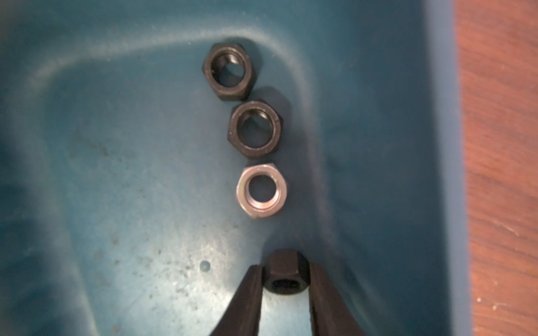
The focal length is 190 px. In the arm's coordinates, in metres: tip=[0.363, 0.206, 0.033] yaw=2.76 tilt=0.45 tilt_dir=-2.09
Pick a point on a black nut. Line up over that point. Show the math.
Black nut: at (286, 267)
Spot straight below the gripper: (288, 278)
Gap right in the picture ≈ -0.002 m
Gap up in the picture ≈ 0.011 m
Picture right, in the arm's axes = (cos(yaw), sin(yaw)) = (cos(2.76), sin(2.76)) = (-0.928, 0.372)
Picture up, in the arm's axes = (-sin(yaw), cos(yaw)) = (-0.372, -0.928)
Move = gap right × picture right + gap up × picture up = -0.002 × (-0.928, 0.372) + 0.011 × (-0.372, -0.928) = (-0.002, -0.011) m
Goal = tip + move = (0.363, 0.206) + (-0.002, -0.011) = (0.361, 0.195) m
Distance to move = √((-0.002)² + (-0.011)²) = 0.011 m
Already lined up (within 0.02 m)? 0.011 < 0.02, so yes
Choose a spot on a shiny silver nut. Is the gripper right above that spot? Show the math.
Shiny silver nut: at (258, 209)
Spot straight below the gripper: (288, 278)
Gap right in the picture ≈ -0.015 m
Gap up in the picture ≈ 0.033 m
Picture right, in the arm's axes = (cos(yaw), sin(yaw)) = (cos(2.76), sin(2.76)) = (-0.928, 0.372)
Picture up, in the arm's axes = (-sin(yaw), cos(yaw)) = (-0.372, -0.928)
Move = gap right × picture right + gap up × picture up = -0.015 × (-0.928, 0.372) + 0.033 × (-0.372, -0.928) = (0.002, -0.036) m
Goal = tip + move = (0.363, 0.206) + (0.002, -0.036) = (0.365, 0.170) m
Distance to move = √(0.002² + (-0.036)²) = 0.036 m
Lined up (within 0.02 m)? 0.036 ≥ 0.02, so no
